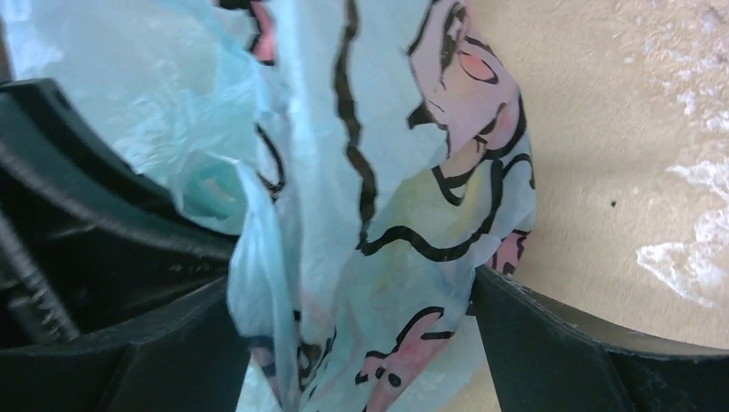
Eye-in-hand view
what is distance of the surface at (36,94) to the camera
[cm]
11.3 cm from the camera.

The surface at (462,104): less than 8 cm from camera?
No

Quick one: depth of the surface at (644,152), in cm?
It's 15.6 cm away.

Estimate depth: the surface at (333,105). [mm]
About 83 mm from the camera.

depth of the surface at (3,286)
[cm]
Looks like 9.6 cm.

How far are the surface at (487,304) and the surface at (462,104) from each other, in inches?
Just about 2.7 in.

